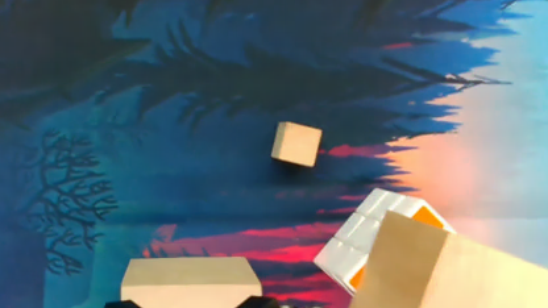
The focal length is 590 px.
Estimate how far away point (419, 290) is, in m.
0.23
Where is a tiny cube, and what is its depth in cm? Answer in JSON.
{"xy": [297, 138], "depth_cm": 31.5}
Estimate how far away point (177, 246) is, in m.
0.33
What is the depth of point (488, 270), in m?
0.23
